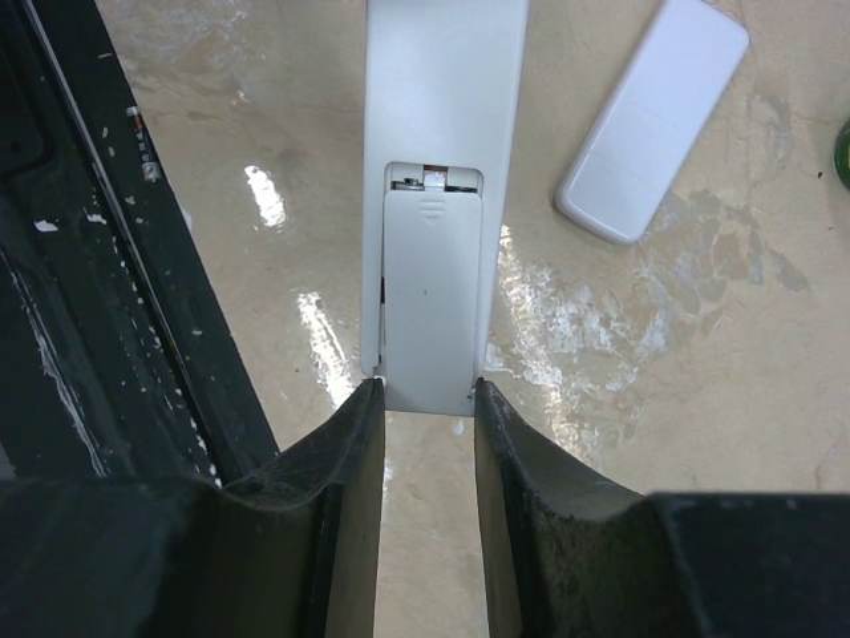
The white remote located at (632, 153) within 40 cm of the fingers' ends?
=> Yes.
